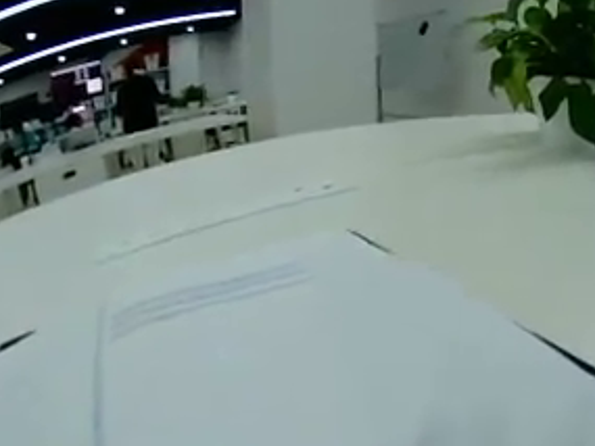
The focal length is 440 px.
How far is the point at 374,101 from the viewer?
9.818ft

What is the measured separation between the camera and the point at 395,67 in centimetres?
344.1

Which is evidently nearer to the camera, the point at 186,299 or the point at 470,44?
the point at 186,299

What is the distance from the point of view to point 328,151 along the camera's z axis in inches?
30.30

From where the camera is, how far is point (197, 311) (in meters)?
0.24

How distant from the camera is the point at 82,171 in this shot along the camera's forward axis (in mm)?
2058

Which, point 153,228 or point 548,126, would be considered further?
point 548,126

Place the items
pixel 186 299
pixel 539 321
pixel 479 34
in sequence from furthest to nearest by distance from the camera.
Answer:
pixel 479 34 → pixel 186 299 → pixel 539 321

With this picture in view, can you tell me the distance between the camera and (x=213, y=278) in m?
0.28

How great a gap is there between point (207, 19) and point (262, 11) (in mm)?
4680

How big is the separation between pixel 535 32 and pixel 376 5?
3631 millimetres

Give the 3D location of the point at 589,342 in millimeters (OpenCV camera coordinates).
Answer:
(135, 54, 166)

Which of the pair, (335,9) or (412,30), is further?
(412,30)

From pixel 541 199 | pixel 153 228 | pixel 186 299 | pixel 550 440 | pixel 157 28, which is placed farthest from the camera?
pixel 157 28

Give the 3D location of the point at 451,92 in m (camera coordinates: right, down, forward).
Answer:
(1.054, -0.977, 2.957)

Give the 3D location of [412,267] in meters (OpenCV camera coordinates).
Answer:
(0.067, 0.026, 0.250)

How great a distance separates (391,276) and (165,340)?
5.13 inches

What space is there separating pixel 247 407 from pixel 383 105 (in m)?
3.76

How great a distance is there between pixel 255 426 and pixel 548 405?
10.7 cm

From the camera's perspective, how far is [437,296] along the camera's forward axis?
0.696ft

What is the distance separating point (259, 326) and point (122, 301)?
11.5 cm

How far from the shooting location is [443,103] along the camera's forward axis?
3.05 m

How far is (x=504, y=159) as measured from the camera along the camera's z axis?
577 millimetres
